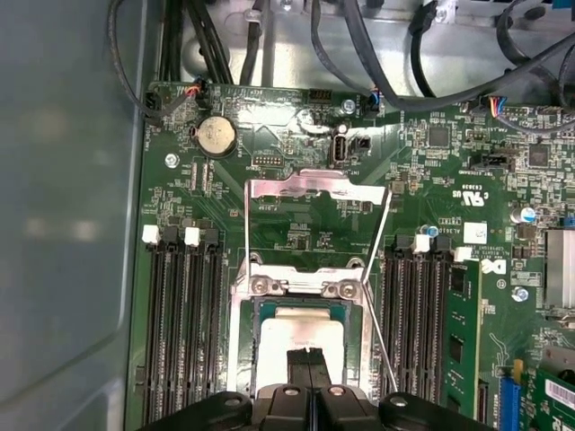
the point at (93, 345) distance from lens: 15 cm
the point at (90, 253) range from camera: 15 cm
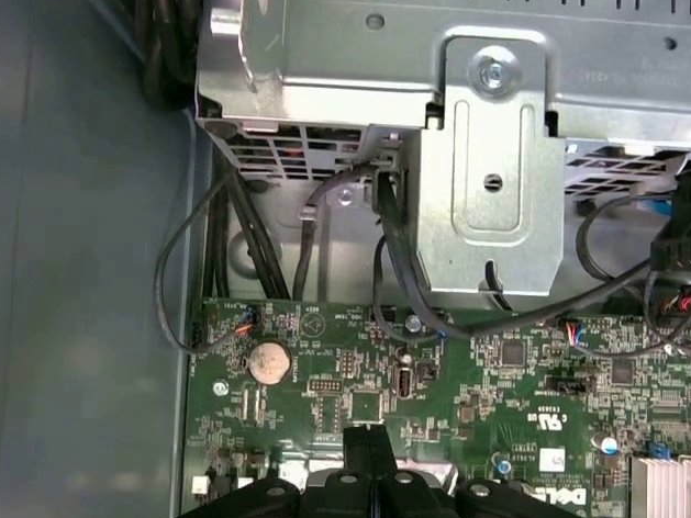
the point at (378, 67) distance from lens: 14 cm
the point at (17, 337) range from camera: 10 cm
